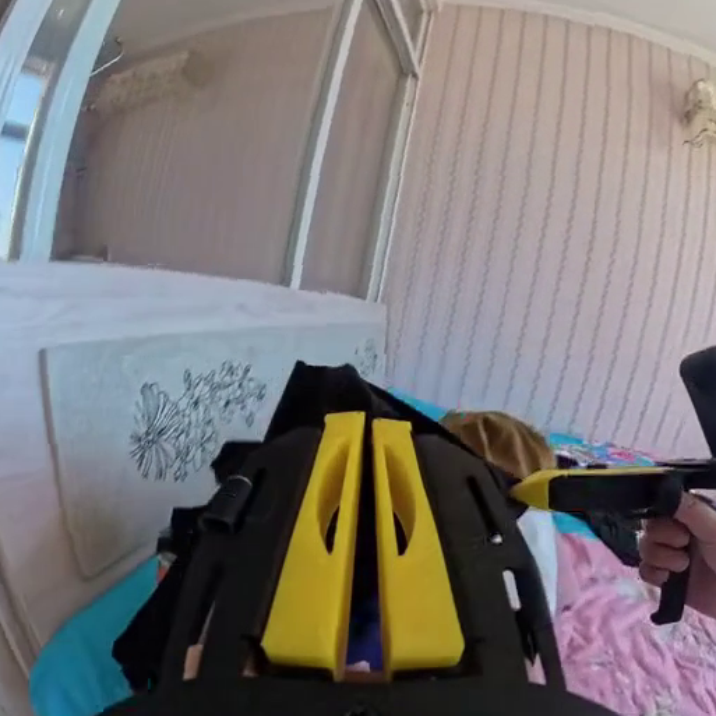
Prompt: Determine the distance from the spot at (423, 163) to the spot at (545, 113). Answer in metres.
Response: 0.83m

Prompt: Quick one: depth of the spot at (267, 384) in metres?
Response: 1.09m

Prompt: Camera-to-spot at (588, 397) range in metres?
Response: 2.13m

Prompt: From the camera, how far is the spot at (574, 345) in metres?
Response: 2.14m

Prompt: So how far away from us is the spot at (423, 163) in this picture in metres?
Response: 2.29m

